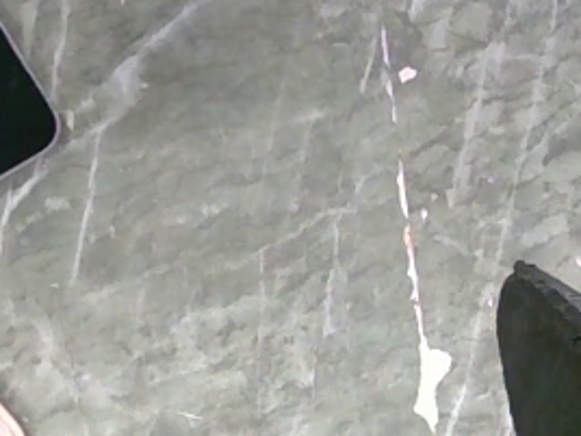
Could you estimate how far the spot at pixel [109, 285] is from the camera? 36.0 centimeters.
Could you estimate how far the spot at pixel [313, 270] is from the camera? 38.8 centimeters.
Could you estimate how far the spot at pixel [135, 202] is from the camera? 36.4 centimeters.
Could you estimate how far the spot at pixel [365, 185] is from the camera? 39.6 centimeters.
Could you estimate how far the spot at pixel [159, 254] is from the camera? 36.7 centimeters.
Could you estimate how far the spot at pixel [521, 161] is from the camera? 42.2 centimeters.
